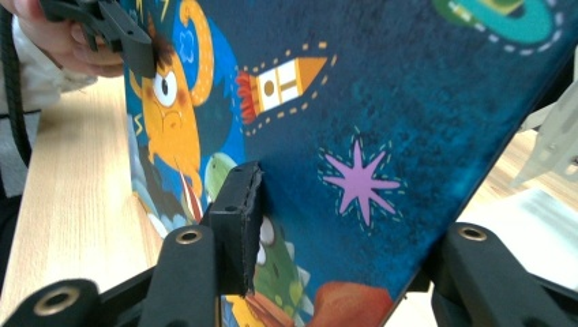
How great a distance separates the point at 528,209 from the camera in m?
0.29

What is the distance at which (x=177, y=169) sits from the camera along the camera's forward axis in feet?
0.59

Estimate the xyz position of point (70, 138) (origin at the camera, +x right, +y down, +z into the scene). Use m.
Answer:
(-0.233, -0.027, 0.313)

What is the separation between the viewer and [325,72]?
0.07 meters

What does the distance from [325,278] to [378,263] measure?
0.02 meters

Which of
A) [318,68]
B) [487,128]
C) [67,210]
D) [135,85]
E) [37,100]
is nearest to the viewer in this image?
[487,128]

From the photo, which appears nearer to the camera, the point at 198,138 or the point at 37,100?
the point at 198,138

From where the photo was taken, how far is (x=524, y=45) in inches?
1.88

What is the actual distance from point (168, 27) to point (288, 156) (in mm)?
107

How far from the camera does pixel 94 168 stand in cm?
28.2

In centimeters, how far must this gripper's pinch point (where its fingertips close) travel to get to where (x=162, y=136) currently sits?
11.7

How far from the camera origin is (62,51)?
0.737 ft

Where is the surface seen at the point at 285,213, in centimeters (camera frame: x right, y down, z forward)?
(-0.1, 1.6, 9.5)

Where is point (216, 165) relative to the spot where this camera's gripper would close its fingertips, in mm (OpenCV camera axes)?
(-43, -5, 27)

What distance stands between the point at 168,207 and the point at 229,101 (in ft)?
0.41

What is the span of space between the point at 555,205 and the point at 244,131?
1.131ft

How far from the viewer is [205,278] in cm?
5.5

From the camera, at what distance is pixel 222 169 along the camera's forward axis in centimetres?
13.3

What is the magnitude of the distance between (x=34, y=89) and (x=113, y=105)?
8.4 cm

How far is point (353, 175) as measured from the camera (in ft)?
0.25

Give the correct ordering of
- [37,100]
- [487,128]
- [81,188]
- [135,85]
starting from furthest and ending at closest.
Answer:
[37,100]
[81,188]
[135,85]
[487,128]

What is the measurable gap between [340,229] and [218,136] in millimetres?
72

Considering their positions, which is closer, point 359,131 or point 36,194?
point 359,131

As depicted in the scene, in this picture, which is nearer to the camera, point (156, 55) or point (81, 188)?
point (156, 55)

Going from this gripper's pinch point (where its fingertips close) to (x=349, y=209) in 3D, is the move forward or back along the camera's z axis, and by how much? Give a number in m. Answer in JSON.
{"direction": "back", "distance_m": 0.035}

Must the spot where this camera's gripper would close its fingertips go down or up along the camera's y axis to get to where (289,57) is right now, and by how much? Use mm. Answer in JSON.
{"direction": "up", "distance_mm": 35}

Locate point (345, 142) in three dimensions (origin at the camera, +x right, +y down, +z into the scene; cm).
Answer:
(1.4, -0.5, 7.5)
